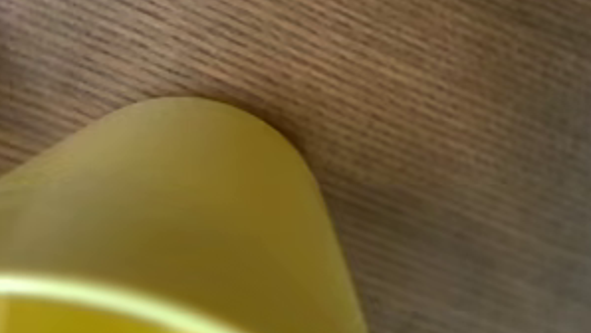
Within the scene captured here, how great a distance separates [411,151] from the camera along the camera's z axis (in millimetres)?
138

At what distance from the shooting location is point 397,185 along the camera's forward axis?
5.56 inches

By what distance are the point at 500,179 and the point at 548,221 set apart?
0.016m

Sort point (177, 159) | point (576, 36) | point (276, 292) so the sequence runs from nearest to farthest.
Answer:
point (276, 292) < point (177, 159) < point (576, 36)

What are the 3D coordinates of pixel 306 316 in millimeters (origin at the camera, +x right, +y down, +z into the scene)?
(1, 15, 64)

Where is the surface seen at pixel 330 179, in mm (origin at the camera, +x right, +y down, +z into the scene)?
(8, 3, 141)

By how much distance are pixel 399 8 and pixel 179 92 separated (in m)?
0.048

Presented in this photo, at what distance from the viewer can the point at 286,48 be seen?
0.426ft

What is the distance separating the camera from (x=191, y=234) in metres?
0.066

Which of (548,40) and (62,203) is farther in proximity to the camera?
(548,40)

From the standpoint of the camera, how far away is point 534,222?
0.472 ft

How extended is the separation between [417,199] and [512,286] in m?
0.033

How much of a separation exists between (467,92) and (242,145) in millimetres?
51

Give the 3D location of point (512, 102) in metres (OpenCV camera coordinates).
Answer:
(0.046, -0.014, 0.133)

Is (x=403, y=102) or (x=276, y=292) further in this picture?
(x=403, y=102)

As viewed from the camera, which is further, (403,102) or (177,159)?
(403,102)

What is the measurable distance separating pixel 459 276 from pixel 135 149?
0.287ft

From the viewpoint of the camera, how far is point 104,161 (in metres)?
0.089

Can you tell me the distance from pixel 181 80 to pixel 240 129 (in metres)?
0.022

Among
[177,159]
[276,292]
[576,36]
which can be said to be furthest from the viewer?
[576,36]

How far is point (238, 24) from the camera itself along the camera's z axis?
0.128m

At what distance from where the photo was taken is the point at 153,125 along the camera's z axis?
0.361 ft

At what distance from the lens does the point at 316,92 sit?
0.133m
